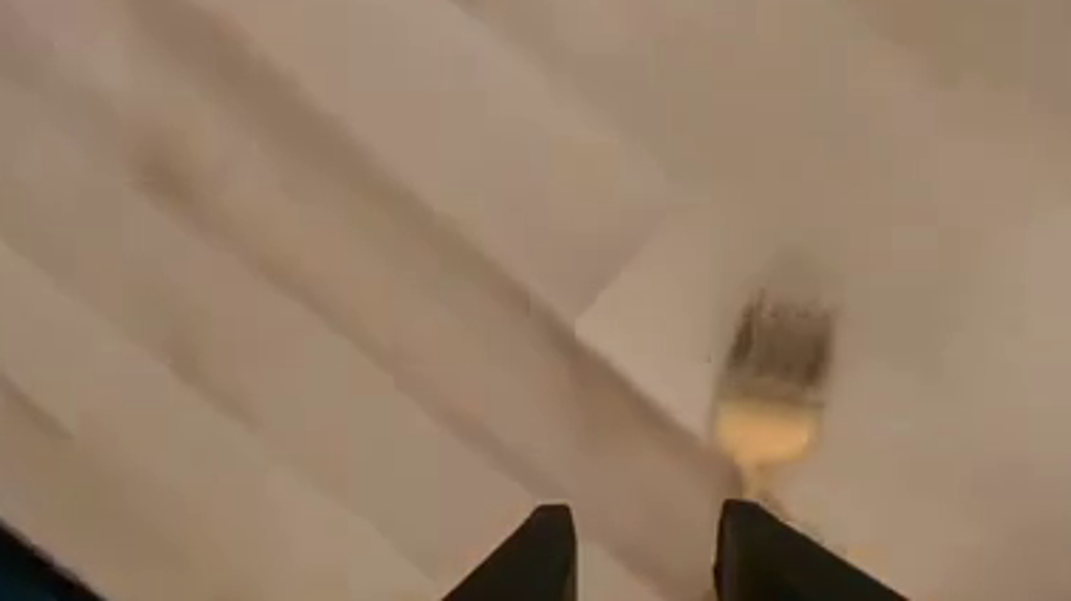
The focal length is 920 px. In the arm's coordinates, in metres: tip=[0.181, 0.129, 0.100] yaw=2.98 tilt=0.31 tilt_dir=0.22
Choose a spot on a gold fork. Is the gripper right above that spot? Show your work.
Gold fork: at (780, 358)
Going straight down, the gripper lands at: (757, 254)
Error right in the picture ≈ 0.007 m
Error up in the picture ≈ -0.023 m
Picture right, in the arm's axes = (cos(yaw), sin(yaw)) = (cos(2.98), sin(2.98)) = (-0.987, 0.161)
Picture up, in the arm's axes = (-sin(yaw), cos(yaw)) = (-0.161, -0.987)
Move = error right × picture right + error up × picture up = 0.007 × (-0.987, 0.161) + (-0.023) × (-0.161, -0.987) = (-0.003, 0.024) m
Goal = tip + move = (0.181, 0.129) + (-0.003, 0.024) = (0.178, 0.153) m
Distance to move = √((-0.003)² + 0.024²) = 0.024 m
Lined up (within 0.02 m)? 0.024 ≥ 0.02, so no
